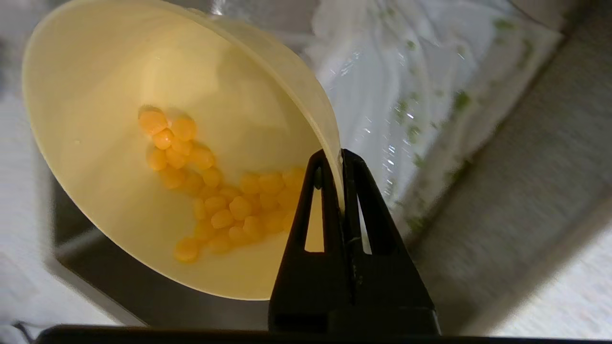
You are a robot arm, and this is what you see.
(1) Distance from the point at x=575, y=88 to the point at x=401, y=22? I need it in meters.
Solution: 0.174 meters
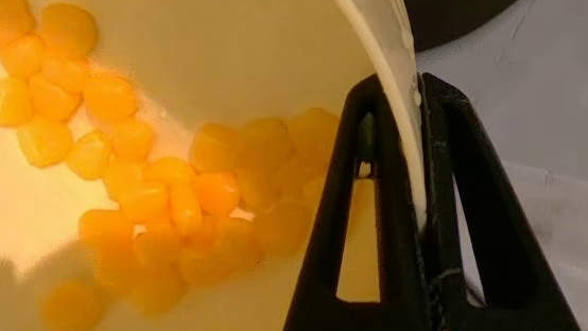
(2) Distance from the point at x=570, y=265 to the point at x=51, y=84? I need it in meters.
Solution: 0.357 meters
